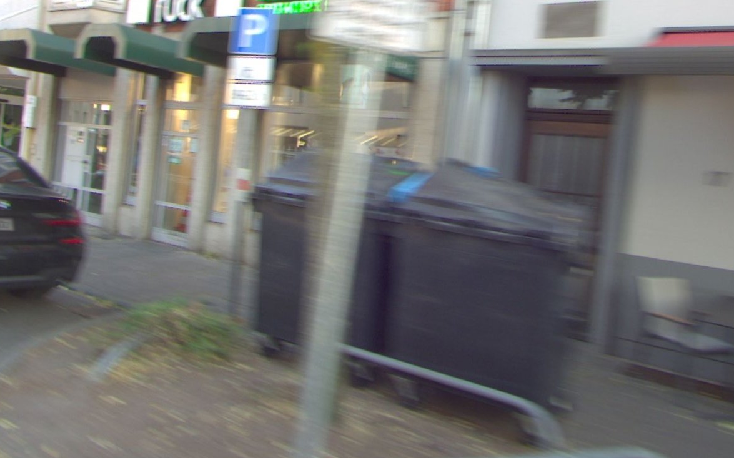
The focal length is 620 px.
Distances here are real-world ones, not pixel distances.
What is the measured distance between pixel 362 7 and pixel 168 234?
27.4 feet

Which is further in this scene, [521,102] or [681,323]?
[521,102]

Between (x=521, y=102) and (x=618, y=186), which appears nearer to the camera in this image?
(x=618, y=186)

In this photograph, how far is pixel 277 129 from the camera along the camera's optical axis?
9054mm

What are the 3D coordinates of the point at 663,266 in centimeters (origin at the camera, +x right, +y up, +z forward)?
(276, -34, 552)

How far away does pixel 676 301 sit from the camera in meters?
5.15

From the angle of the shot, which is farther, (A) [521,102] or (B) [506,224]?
(A) [521,102]

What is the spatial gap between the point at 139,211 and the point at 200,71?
248 cm

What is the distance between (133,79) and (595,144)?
25.2 ft

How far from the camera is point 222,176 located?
9.53m

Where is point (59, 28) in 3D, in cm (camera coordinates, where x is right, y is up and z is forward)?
(-531, 338, 1113)

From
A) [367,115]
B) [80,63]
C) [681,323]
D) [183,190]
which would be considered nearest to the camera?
[681,323]

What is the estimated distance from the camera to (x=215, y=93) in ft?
30.2

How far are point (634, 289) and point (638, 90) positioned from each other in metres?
1.83

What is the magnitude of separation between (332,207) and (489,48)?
4.45 metres

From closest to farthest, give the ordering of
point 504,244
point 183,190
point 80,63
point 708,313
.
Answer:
point 504,244 < point 708,313 < point 80,63 < point 183,190

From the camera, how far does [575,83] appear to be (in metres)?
6.29

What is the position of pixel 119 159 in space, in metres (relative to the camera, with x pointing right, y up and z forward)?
(-4.04, 1.11, 10.52)

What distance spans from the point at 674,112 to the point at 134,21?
8.29 metres

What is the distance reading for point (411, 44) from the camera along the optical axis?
232cm

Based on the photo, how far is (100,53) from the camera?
900cm

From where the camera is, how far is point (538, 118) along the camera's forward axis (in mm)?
6503

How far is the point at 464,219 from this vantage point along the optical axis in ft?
12.1
